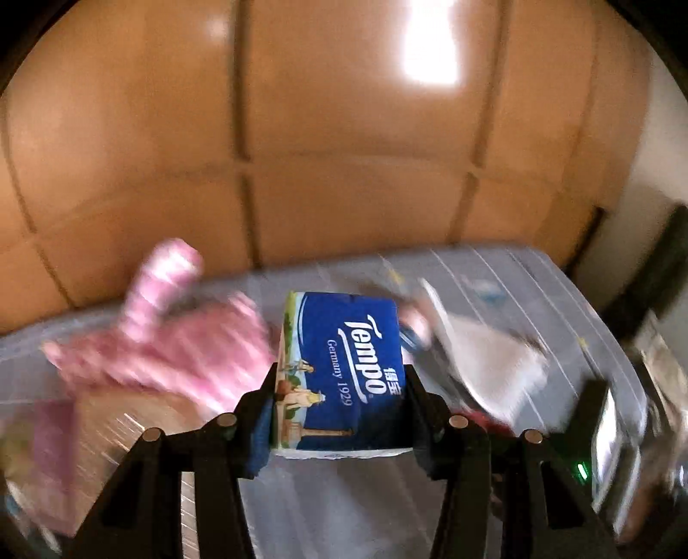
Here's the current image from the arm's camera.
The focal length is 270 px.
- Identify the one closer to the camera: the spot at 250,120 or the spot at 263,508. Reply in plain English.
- I'd say the spot at 263,508.
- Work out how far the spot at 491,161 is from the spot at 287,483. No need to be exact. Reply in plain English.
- 57 cm
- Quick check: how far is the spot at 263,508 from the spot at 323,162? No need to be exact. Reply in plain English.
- I get 40 cm.
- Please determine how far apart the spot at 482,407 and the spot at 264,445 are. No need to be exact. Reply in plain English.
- They're about 27 cm apart.
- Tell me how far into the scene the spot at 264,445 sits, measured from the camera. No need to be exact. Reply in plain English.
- Somewhere near 8 cm.
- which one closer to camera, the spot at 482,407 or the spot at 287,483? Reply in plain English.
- That's the spot at 287,483.
